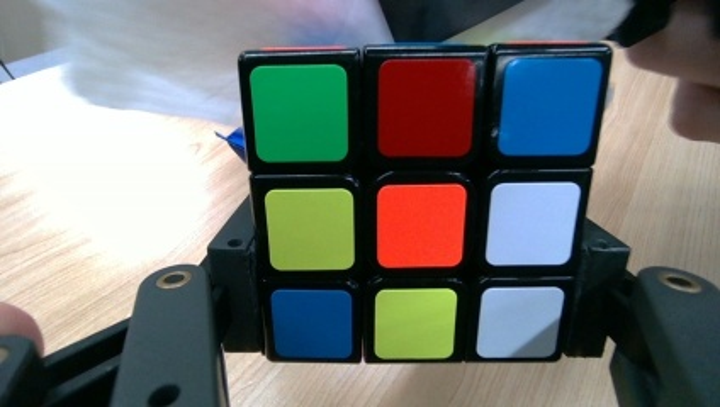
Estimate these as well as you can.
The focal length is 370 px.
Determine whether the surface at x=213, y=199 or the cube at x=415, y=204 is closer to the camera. The cube at x=415, y=204
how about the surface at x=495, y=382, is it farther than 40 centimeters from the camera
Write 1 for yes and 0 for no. 0
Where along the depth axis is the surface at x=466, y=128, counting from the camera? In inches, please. Roughly 2.5 inches
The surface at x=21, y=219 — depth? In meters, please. Roughly 0.225 meters
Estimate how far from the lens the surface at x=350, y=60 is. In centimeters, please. Roughly 6.2 centimeters
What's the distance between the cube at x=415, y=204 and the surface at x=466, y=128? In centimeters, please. Roughly 1.6 centimeters
